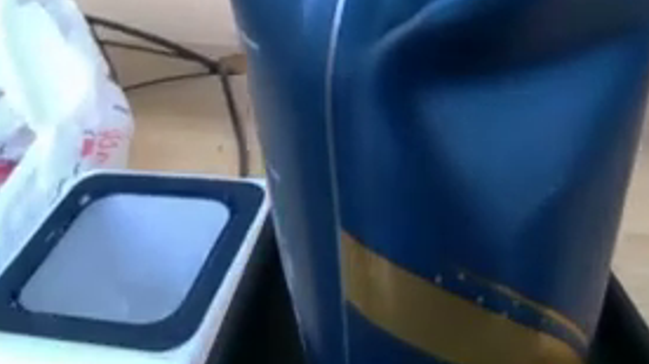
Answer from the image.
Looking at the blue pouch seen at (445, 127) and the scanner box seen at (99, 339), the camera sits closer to the blue pouch.
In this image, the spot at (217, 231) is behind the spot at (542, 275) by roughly 23.3 cm.
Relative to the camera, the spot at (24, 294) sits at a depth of 28.2 cm.
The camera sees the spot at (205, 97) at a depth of 57.6 cm.
